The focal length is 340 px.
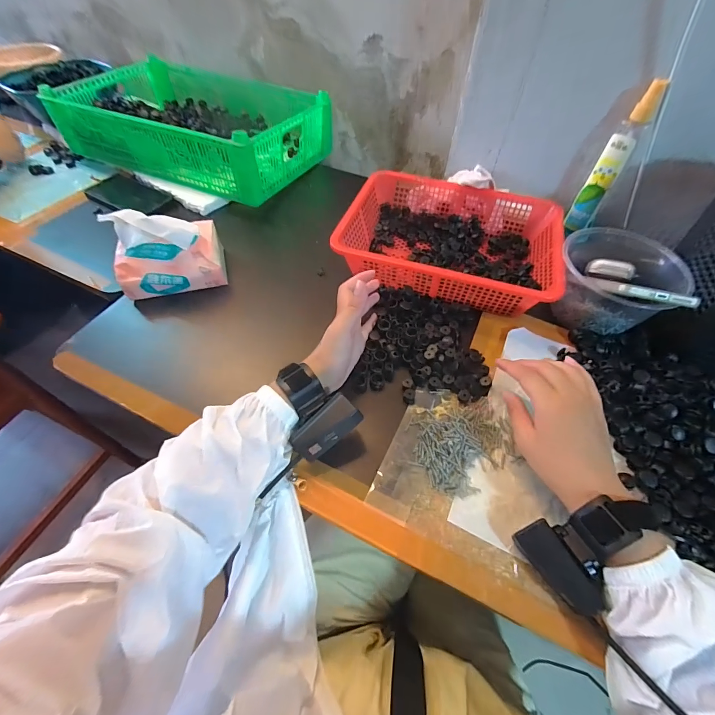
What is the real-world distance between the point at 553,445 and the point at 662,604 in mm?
120

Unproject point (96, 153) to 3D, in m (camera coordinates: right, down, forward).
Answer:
(-0.541, -0.424, 0.708)

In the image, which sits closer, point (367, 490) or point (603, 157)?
point (367, 490)

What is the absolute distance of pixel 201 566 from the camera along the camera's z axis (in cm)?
27.8

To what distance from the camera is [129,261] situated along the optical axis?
1.528ft

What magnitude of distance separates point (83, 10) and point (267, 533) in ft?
4.278

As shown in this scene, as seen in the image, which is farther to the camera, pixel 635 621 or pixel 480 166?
pixel 480 166

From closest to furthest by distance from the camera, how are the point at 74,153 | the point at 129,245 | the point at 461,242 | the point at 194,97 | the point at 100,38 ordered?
the point at 129,245
the point at 461,242
the point at 74,153
the point at 194,97
the point at 100,38

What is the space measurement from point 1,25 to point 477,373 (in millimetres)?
1581

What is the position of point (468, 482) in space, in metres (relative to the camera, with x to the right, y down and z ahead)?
(0.112, 0.126, 0.344)

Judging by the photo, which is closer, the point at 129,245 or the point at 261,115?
the point at 129,245

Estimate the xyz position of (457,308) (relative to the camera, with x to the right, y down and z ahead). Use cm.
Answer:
(13.8, -6.7, 47.0)

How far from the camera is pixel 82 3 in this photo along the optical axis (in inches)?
33.41

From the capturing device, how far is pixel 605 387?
396 mm

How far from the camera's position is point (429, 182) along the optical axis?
1.852ft

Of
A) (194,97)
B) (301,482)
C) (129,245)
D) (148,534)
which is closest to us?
(148,534)

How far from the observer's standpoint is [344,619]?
0.390 meters

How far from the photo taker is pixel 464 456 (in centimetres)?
35.7

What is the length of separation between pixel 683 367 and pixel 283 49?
0.891 meters

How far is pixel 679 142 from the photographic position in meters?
0.527

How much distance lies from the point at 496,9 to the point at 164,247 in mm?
550

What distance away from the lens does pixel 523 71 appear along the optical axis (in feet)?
1.630

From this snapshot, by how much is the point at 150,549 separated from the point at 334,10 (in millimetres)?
853
